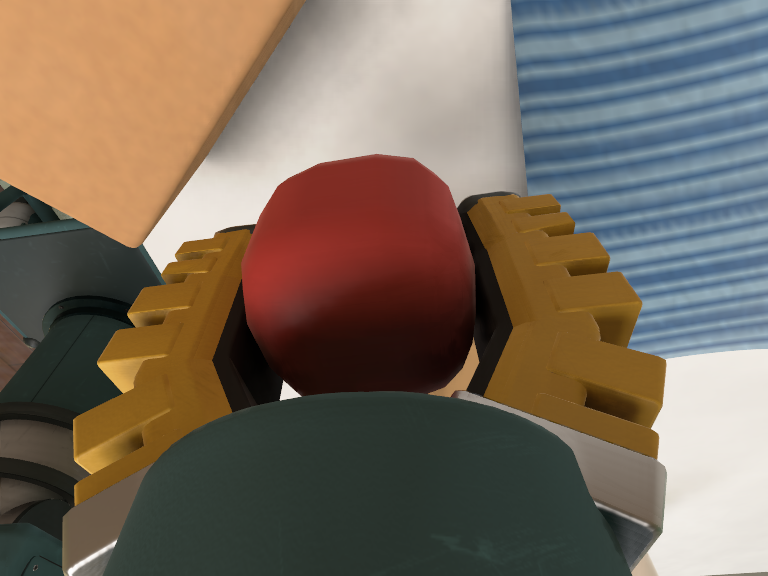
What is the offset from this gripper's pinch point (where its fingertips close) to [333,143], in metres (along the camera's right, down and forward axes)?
(-0.024, -0.075, 0.112)

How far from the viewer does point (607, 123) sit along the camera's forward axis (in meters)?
0.196

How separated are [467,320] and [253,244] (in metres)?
0.045

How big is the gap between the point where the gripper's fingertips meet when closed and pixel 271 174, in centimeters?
15.0

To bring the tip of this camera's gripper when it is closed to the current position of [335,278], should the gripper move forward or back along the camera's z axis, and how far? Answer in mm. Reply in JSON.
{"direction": "back", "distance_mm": 45}

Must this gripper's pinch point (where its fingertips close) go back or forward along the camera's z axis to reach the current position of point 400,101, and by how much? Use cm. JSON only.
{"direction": "forward", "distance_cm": 9.8}

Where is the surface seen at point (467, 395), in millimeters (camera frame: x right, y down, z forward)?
(12, 16, 62)

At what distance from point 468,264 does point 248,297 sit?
0.043m

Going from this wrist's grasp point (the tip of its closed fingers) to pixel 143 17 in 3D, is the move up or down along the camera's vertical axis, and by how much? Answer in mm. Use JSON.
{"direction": "up", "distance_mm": 70}

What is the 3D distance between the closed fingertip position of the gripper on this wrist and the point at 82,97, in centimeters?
10.4

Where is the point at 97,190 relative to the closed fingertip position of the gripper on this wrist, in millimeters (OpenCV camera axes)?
(-98, -30, 30)

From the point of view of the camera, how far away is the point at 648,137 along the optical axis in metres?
0.196

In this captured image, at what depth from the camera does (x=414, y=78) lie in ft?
0.686

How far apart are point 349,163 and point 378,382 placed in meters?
0.048

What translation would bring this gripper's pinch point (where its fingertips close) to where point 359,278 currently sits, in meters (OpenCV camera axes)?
(-0.001, 0.002, -0.046)

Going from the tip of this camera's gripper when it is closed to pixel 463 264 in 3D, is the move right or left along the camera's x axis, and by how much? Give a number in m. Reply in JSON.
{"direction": "right", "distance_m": 0.019}

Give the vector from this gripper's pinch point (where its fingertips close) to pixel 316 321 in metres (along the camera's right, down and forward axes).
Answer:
(-0.008, 0.010, -0.044)

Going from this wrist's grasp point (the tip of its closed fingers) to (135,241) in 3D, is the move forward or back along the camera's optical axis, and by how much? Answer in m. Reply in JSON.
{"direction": "forward", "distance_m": 0.045}

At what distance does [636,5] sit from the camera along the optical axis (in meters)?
0.180

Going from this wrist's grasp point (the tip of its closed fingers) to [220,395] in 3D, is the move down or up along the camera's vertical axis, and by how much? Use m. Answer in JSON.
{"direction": "down", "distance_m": 0.023}
